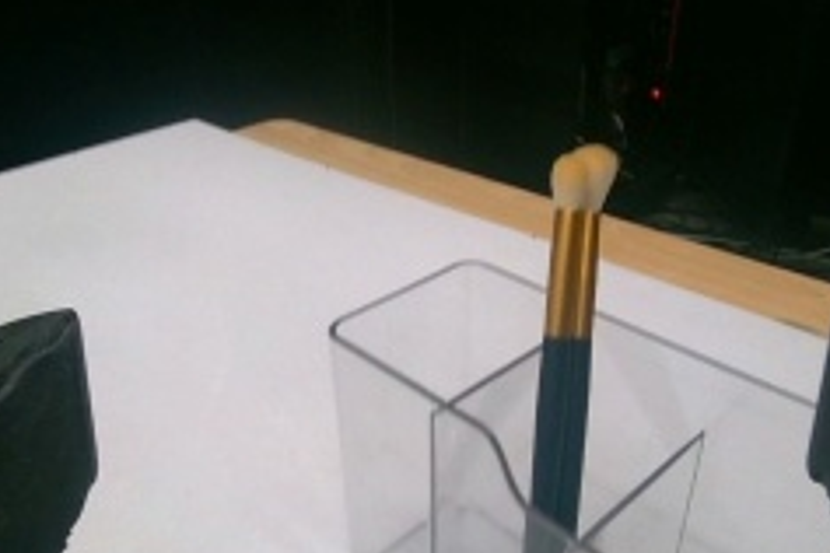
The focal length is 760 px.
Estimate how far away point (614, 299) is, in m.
0.41
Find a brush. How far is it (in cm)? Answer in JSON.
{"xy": [586, 173], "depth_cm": 20.0}
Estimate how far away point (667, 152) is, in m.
2.05
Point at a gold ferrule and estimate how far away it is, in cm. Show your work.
Pixel: (576, 225)
Opposite edges: (568, 338), (577, 213)
Apparent span = √((577 - 568)² + (338 - 213)²) = 125 px
Actual span ≈ 3.4 cm
Depth = focal length × actual span / apparent span = 760 × 3.4 / 125 = 20.7 cm
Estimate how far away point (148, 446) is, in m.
0.32
